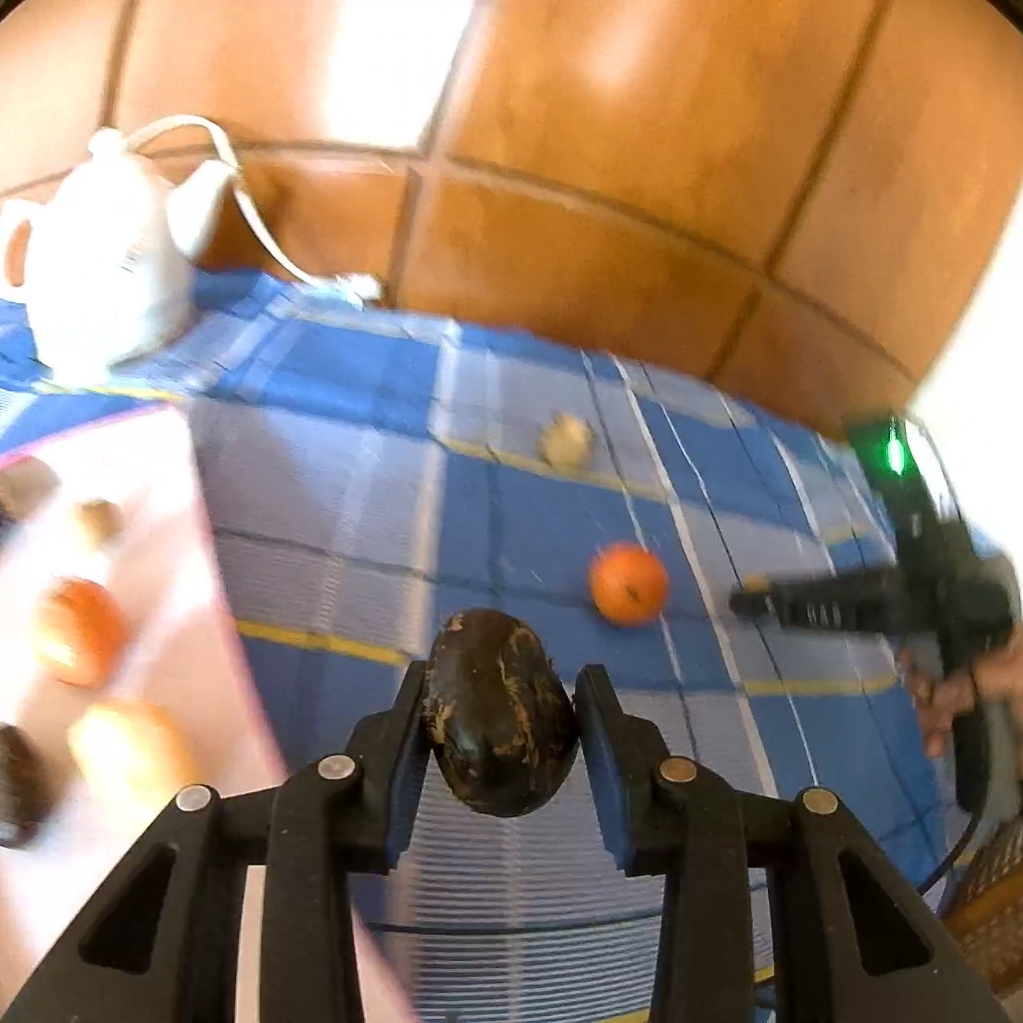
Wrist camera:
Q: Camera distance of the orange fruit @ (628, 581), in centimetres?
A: Roughly 22.6 centimetres.
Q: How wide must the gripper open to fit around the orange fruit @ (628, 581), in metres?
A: Looks like 0.040 metres.
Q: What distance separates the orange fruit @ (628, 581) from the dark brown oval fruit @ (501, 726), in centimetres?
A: Somewhere around 15.1 centimetres.
